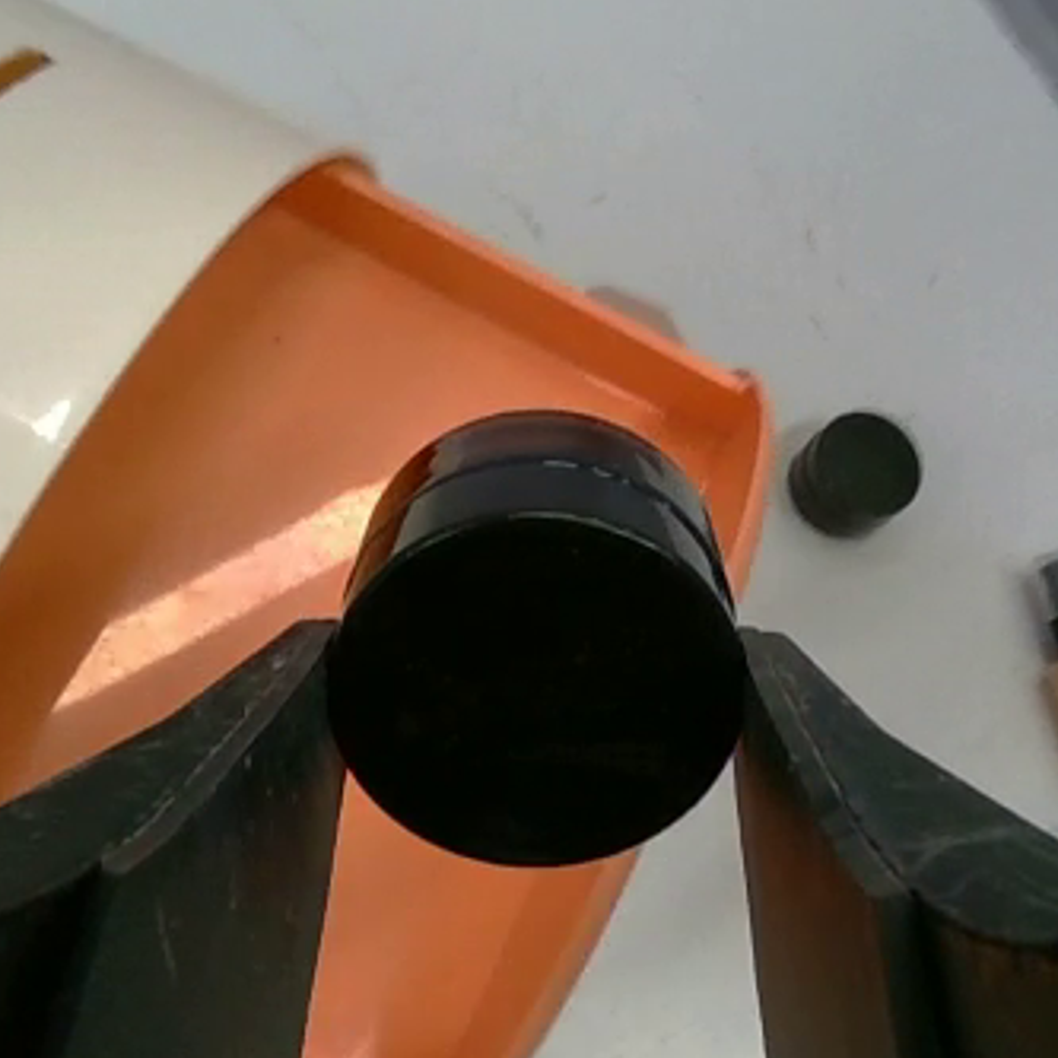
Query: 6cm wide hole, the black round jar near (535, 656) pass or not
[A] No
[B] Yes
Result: [B] Yes
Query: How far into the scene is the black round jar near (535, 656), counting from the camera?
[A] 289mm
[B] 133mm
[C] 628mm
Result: [B] 133mm
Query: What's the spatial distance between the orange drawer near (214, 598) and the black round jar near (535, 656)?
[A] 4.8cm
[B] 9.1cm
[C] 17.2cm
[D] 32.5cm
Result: [C] 17.2cm
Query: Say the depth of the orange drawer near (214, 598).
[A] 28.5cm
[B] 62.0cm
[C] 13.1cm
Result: [A] 28.5cm
